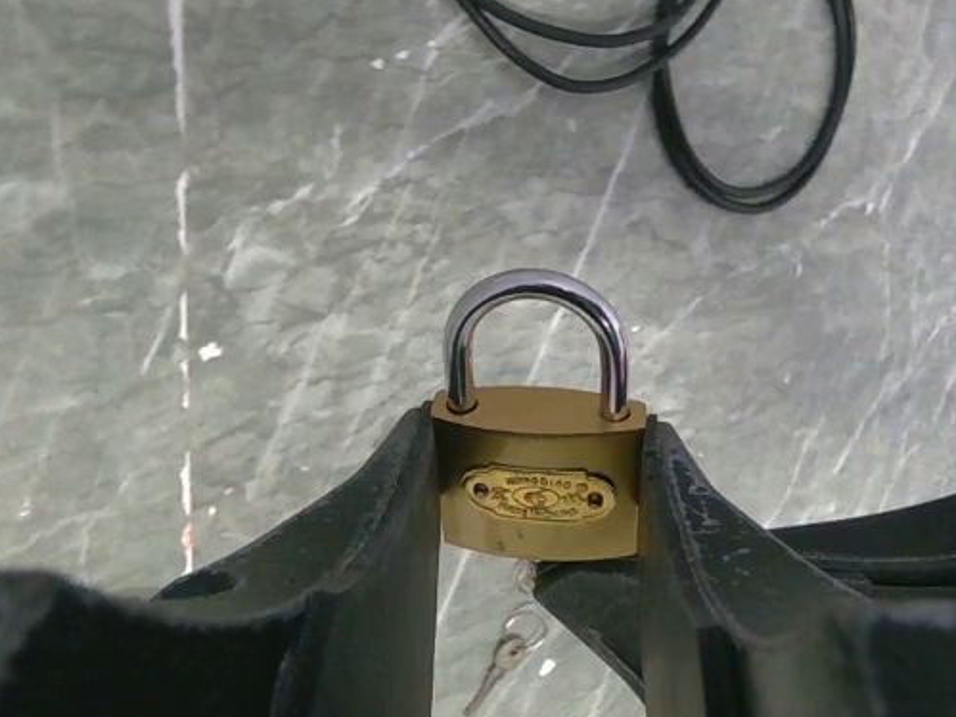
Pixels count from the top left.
Question: In this gripper camera view, is the brass padlock narrow enough to fit between fingers that open to 0.9 inches? Return JSON.
Answer: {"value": false}

Question: Which way, closer to the camera or farther from it, must the brass padlock be carried to arrive at the thin key? Return JSON.
Answer: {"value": "farther"}

Question: On screen, relative to the thin key, is the brass padlock up or down? Return JSON.
Answer: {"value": "up"}

